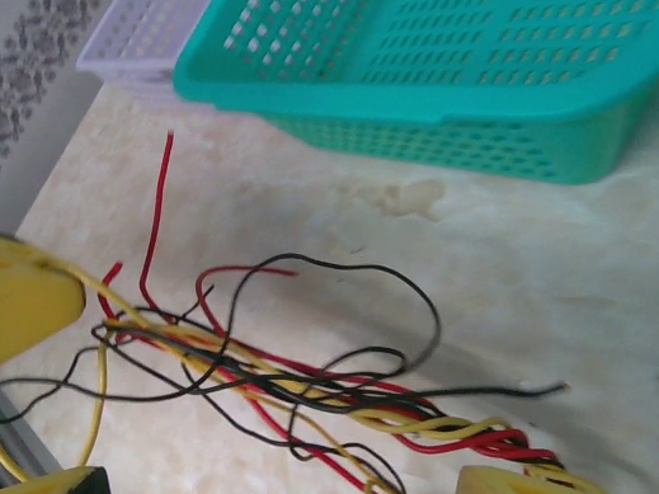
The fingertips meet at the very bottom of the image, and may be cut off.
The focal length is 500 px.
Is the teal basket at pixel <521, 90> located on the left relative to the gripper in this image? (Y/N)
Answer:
N
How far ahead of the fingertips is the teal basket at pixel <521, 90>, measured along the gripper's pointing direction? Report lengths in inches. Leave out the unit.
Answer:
4.1
